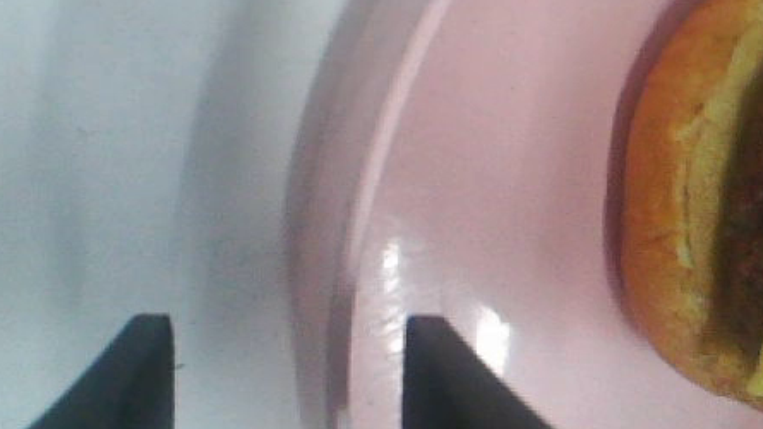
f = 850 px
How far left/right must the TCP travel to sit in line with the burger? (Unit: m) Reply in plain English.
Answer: Seen from the wrist camera, the burger is offset from the fingertips by 0.085 m to the right.
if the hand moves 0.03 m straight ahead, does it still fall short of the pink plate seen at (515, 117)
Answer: Yep.
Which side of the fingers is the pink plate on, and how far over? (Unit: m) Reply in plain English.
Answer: In the left-right direction, the pink plate is displaced from the claw by 0.047 m to the right.
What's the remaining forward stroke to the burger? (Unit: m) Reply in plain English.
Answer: Along where the gripper points, the separation between its tips and the burger is 0.049 m.
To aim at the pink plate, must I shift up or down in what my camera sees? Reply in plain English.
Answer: For the jaws to point directly at the pink plate, the camera frame direction is up.
